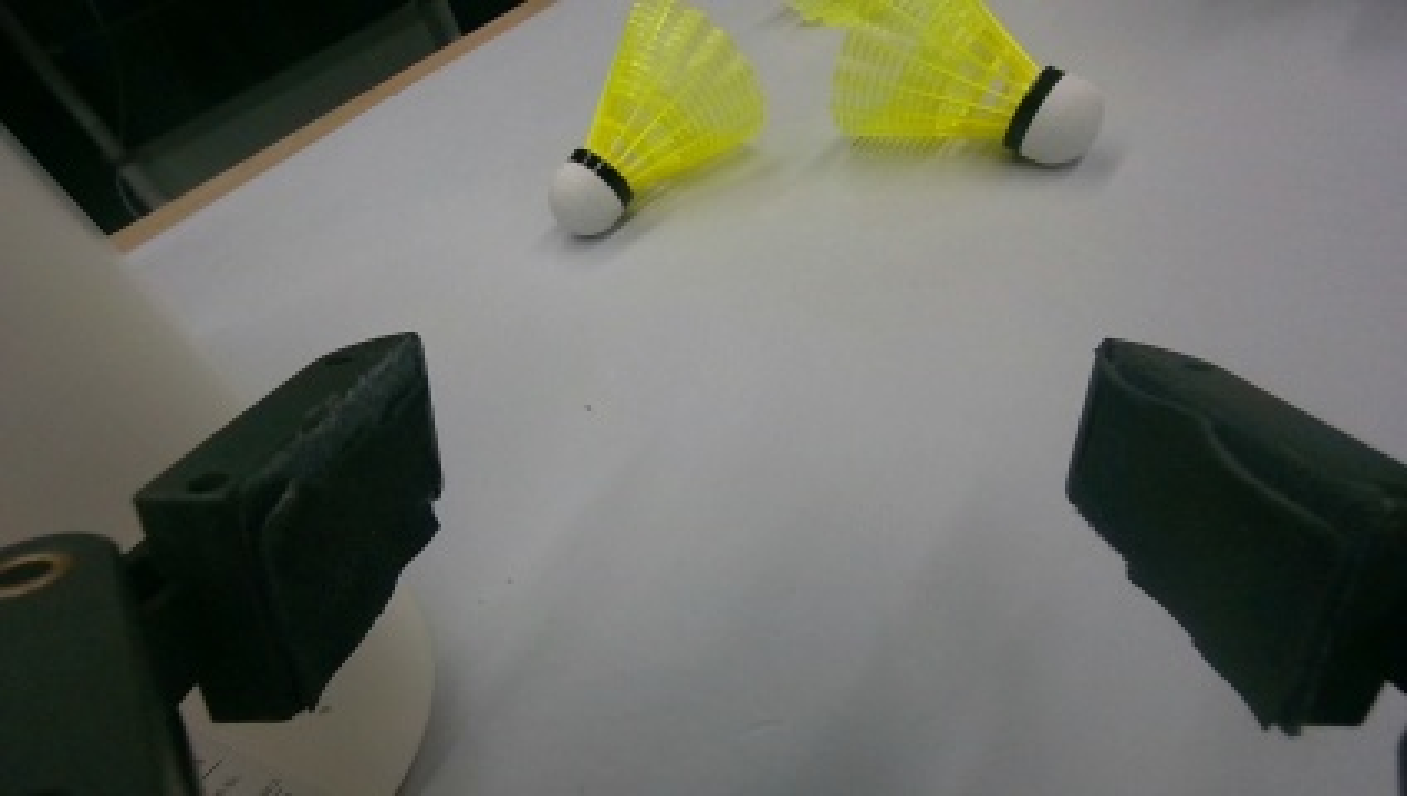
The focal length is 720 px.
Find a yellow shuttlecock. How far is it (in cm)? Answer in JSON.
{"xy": [940, 81], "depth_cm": 23.0}
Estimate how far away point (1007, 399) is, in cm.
17.1
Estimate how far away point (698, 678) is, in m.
0.139
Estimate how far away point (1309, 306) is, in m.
0.173
